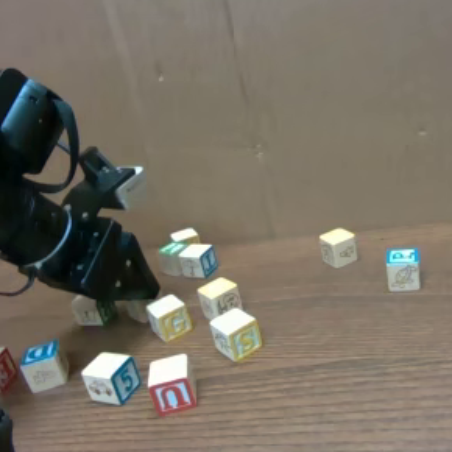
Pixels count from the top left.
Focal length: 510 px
Which way do you tap the cream cube at pixel [233, 326], right or left in this view, to close the gap between it and the blue-faced cube at pixel [402, 257]?
Answer:
right
Would someone who claims the blue-faced cube at pixel [402, 257] lies left of the image centre be mistaken?
Answer:
yes
If the photo is trimmed a little at a time from the bottom, which of the cream cube at pixel [233, 326] or the blue-faced cube at pixel [402, 257] gets cut off first?
Answer:
the cream cube
Which is safer from a crop that removes the bottom part of the photo, the blue-faced cube at pixel [402, 257] or the cream cube at pixel [233, 326]?
Answer:
the blue-faced cube
